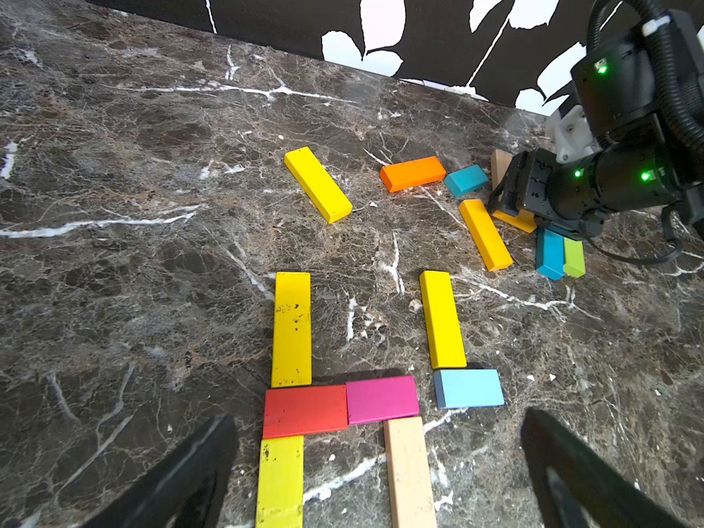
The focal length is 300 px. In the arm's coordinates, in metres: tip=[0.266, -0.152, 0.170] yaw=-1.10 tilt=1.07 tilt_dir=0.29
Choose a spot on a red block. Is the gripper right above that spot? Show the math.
Red block: at (301, 409)
Going straight down, the gripper lands at: (311, 443)
Offset right in the picture: about -0.011 m
Offset up in the picture: about 0.019 m
Picture right, in the arm's axes = (cos(yaw), sin(yaw)) = (cos(-1.10), sin(-1.10)) = (0.454, -0.891)
Picture up, in the arm's axes = (-sin(yaw), cos(yaw)) = (0.891, 0.454)
Move = offset right * picture right + offset up * picture up = -0.011 * (0.454, -0.891) + 0.019 * (0.891, 0.454) = (0.012, 0.018) m
Target = tip + move = (0.266, -0.152) + (0.012, 0.018) = (0.278, -0.134) m
Distance to move = sqrt(0.012^2 + 0.018^2) = 0.022 m
Lined up (within 0.02 m)? 0.022 >= 0.02, so no
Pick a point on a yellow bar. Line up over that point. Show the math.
Yellow bar: at (304, 166)
Going straight down, the gripper lands at: (311, 443)
Offset right in the picture: about -0.038 m
Offset up in the picture: about 0.246 m
Picture right, in the arm's axes = (cos(yaw), sin(yaw)) = (cos(-1.10), sin(-1.10)) = (0.454, -0.891)
Picture up, in the arm's axes = (-sin(yaw), cos(yaw)) = (0.891, 0.454)
Move = offset right * picture right + offset up * picture up = -0.038 * (0.454, -0.891) + 0.246 * (0.891, 0.454) = (0.202, 0.146) m
Target = tip + move = (0.266, -0.152) + (0.202, 0.146) = (0.468, -0.006) m
Distance to move = sqrt(0.202^2 + 0.146^2) = 0.249 m
Lined up before the move (within 0.02 m)? 0.249 >= 0.02, so no
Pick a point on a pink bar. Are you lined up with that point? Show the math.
Pink bar: at (380, 400)
Going straight down, the gripper lands at: (311, 443)
Offset right in the picture: about 0.050 m
Offset up in the picture: about 0.027 m
Picture right, in the arm's axes = (cos(yaw), sin(yaw)) = (cos(-1.10), sin(-1.10)) = (0.454, -0.891)
Picture up, in the arm's axes = (-sin(yaw), cos(yaw)) = (0.891, 0.454)
Move = offset right * picture right + offset up * picture up = 0.050 * (0.454, -0.891) + 0.027 * (0.891, 0.454) = (0.047, -0.032) m
Target = tip + move = (0.266, -0.152) + (0.047, -0.032) = (0.313, -0.184) m
Distance to move = sqrt(0.047^2 + (-0.032)^2) = 0.057 m
Lined up (within 0.02 m)? 0.057 >= 0.02, so no
